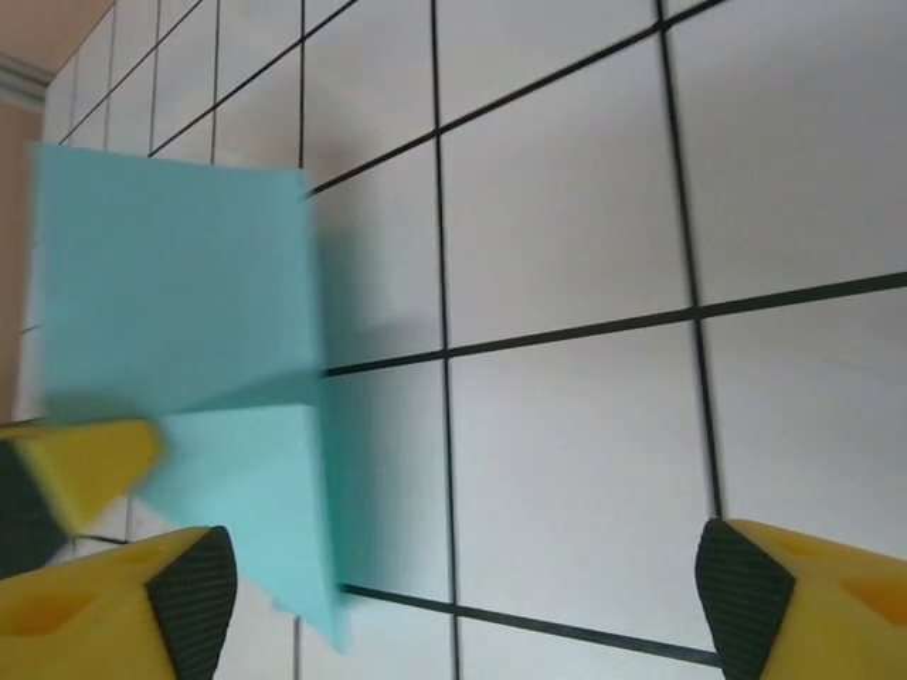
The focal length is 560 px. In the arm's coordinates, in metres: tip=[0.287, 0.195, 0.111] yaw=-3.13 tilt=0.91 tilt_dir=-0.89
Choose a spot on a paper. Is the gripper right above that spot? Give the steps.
Paper: at (184, 319)
Spot straight below the gripper: (673, 507)
Offset right in the picture ≈ -0.165 m
Offset up in the picture ≈ 0.075 m
Picture right, in the arm's axes = (cos(yaw), sin(yaw)) = (cos(-3.13), sin(-3.13)) = (-1.000, -0.012)
Picture up, in the arm's axes = (-sin(yaw), cos(yaw)) = (0.012, -1.000)
Move = offset right × picture right + offset up × picture up = -0.165 × (-1.000, -0.012) + 0.075 × (0.012, -1.000) = (0.166, -0.073) m
Target = tip + move = (0.287, 0.195) + (0.166, -0.073) = (0.453, 0.122) m
Distance to move = √(0.166² + (-0.073)²) = 0.181 m
Lined up (within 0.02 m)? 0.181 ≥ 0.02, so no
